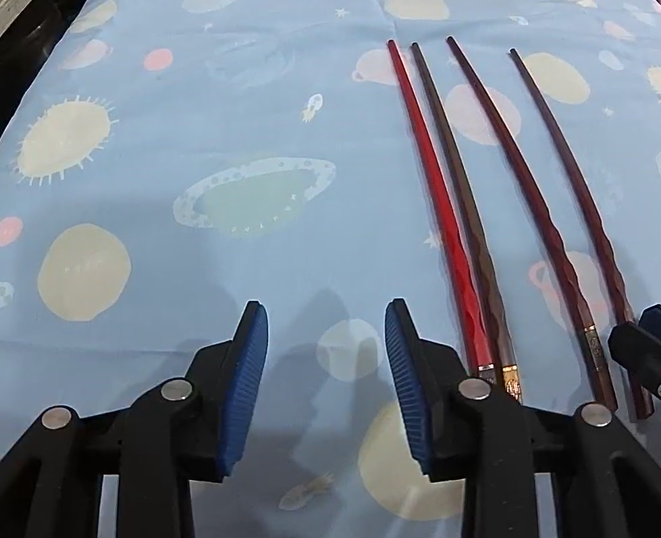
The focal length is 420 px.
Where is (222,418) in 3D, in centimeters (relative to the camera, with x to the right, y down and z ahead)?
(-2.1, 3.0, 7.7)

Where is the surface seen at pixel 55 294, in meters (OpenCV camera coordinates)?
(-0.120, 0.016, 0.154)

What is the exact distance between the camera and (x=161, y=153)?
0.618 ft

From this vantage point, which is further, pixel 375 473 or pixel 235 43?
pixel 235 43

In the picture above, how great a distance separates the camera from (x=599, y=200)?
7.35 inches

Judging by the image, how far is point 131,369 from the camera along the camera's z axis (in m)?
0.145

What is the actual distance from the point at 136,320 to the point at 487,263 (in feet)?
0.479

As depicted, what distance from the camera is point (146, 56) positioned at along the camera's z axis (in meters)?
0.222

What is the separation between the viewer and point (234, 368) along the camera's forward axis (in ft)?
0.299

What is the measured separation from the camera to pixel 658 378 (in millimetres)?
117

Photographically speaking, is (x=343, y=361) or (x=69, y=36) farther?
(x=69, y=36)

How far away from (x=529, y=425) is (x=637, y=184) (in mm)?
197

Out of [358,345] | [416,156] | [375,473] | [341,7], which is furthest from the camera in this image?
[341,7]

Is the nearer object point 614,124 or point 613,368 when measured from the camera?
point 613,368

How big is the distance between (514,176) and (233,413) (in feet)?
0.572

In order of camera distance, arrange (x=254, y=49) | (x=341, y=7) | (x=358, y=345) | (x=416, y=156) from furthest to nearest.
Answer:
1. (x=341, y=7)
2. (x=254, y=49)
3. (x=416, y=156)
4. (x=358, y=345)

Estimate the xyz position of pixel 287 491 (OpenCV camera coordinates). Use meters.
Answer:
(-0.014, 0.078, 0.130)

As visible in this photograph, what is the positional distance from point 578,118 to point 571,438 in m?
0.218

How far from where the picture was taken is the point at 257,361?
0.357ft

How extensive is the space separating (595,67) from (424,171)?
192 mm

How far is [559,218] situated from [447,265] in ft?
0.222

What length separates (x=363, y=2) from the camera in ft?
0.839

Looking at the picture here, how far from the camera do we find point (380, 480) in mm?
133
